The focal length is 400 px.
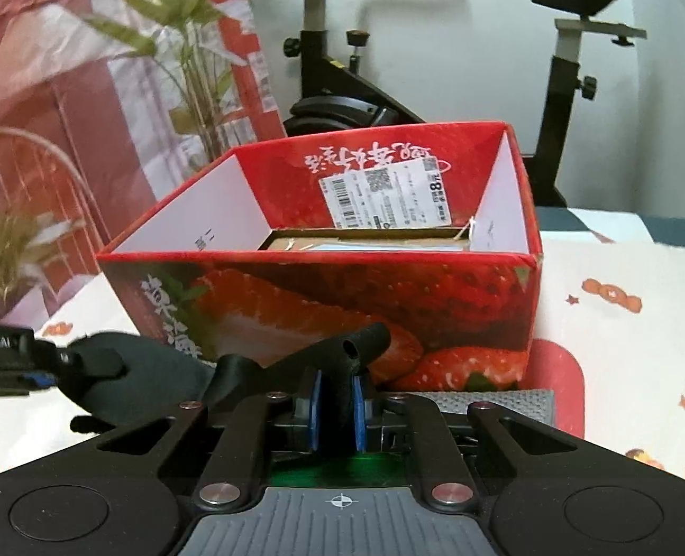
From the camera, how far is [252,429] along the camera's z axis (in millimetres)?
81

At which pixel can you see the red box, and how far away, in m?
[356,296], 0.198 m

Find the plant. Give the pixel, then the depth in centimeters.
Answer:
[171, 21], 55.0 centimeters

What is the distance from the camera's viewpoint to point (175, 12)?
552mm

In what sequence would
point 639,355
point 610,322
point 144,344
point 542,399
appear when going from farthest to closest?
point 610,322, point 639,355, point 144,344, point 542,399

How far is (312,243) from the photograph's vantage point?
44.6cm

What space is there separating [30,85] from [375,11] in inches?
36.60

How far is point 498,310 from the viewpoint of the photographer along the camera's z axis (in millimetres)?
176

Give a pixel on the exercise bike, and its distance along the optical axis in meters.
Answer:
[335, 74], 0.850 meters

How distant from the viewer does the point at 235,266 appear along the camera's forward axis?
8.39 inches

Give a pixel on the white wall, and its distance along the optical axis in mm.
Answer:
[462, 48], 913 mm

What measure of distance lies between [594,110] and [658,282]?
84.1 cm

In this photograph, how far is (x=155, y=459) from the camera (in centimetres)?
6.7

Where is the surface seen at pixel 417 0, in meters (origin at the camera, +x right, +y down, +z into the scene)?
(0.209, -0.768, 0.881)

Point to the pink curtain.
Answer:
(12, 48)

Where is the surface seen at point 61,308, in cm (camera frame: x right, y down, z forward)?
(-40.7, 4.2, 46.7)

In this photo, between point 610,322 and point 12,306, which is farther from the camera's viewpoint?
point 12,306

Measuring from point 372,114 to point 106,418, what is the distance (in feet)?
2.793

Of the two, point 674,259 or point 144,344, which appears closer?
point 144,344

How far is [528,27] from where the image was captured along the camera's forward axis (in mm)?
799

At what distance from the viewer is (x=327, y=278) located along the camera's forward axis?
0.645ft

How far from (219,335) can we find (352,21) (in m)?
1.090
